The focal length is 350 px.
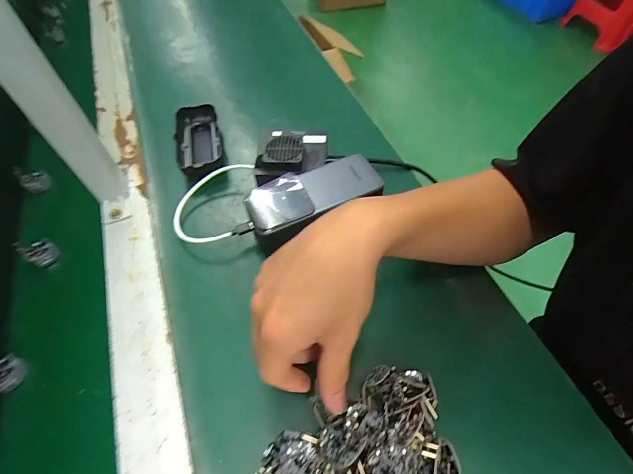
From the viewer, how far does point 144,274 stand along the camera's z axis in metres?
0.339

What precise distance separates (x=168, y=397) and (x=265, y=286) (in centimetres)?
13.8

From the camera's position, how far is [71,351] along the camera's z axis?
0.356 metres

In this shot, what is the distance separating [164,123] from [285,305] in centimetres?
33.5

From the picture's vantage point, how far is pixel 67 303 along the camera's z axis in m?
0.368

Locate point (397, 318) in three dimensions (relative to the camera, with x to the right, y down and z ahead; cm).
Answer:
(7.6, 7.7, 32.7)

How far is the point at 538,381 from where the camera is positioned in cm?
28.8

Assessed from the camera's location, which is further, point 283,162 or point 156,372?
point 283,162

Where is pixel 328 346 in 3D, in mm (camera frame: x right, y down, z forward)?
(8, 71, 224)

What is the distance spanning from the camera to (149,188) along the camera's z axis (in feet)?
1.295

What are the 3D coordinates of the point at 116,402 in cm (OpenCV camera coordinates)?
(-16.0, 13.2, 27.8)

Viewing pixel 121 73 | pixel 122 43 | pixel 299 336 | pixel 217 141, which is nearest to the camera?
pixel 299 336

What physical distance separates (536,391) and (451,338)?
74 millimetres

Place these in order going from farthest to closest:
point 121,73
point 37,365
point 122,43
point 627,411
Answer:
point 122,43 → point 121,73 → point 37,365 → point 627,411

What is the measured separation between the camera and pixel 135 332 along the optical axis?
0.307m

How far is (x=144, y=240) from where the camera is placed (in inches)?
14.27

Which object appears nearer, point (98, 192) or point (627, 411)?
point (627, 411)

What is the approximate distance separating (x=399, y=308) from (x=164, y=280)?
0.742 feet

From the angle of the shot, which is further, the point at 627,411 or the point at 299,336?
the point at 627,411

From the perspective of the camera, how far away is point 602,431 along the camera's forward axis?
0.256m

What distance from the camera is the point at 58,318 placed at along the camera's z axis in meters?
0.360

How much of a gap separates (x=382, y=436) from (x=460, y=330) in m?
0.127

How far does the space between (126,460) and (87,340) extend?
16.2 cm
